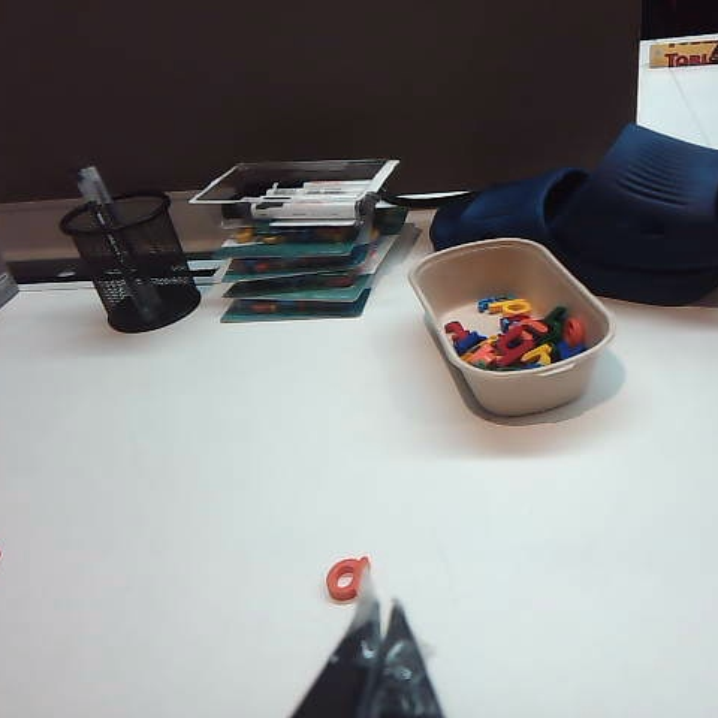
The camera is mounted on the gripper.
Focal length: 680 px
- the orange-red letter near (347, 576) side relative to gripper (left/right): left
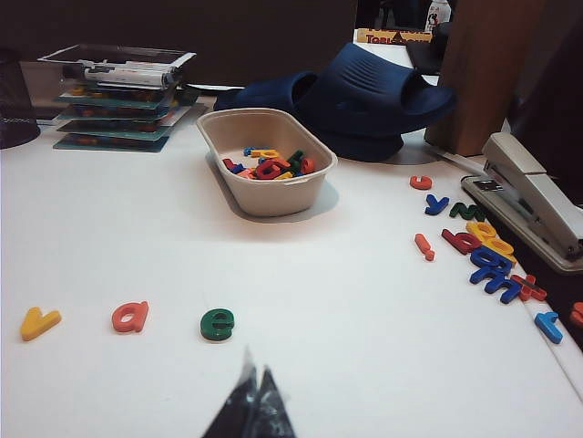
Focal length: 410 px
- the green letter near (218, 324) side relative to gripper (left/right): left
